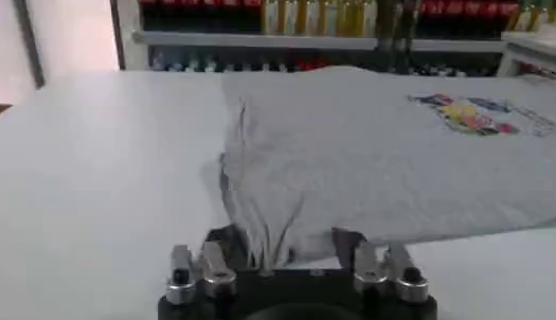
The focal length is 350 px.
> is the shirt located at column 380, row 155 behind the bunched hem located at column 264, row 234 depth-wise
Yes
> Find the distance between the spot at pixel column 434, row 54 and the camera.
1.57 metres
> Find the depth of the spot at pixel column 416, row 105.
0.48 metres
> How much farther from the camera is the spot at pixel column 94, row 40 than the spot at pixel column 243, row 219?
1.52 metres
> Assess if the spot at pixel column 252, row 189 is at a larger distance from the camera than the spot at pixel column 519, row 157.
No
> depth from camera for the spot at pixel column 165, row 12
1.20 metres
> How long would a straight line from the spot at pixel column 165, row 12 to the shirt located at column 380, row 155 be?
1.11 metres
